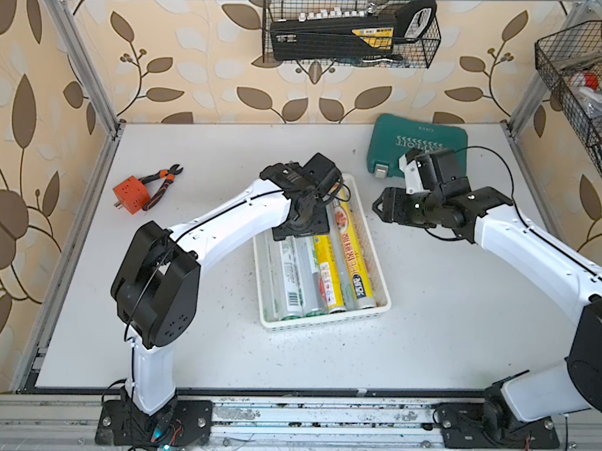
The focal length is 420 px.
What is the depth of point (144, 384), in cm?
59.0
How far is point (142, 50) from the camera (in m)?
1.079
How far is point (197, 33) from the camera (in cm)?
103.2
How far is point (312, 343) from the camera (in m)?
0.850
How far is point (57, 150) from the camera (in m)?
1.000
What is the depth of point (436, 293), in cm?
91.4
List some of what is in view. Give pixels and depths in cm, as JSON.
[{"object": "green white wrap roll", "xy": [271, 287], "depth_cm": 87.2}, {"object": "orange black cutting pliers", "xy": [168, 176], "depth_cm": 110.2}, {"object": "aluminium front rail", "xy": [6, 426], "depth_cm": 76.3}, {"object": "green plastic tool case", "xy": [390, 138], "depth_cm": 115.5}, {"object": "black yellow tool in basket", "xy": [375, 31], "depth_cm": 82.3}]
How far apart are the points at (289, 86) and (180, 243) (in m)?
0.740
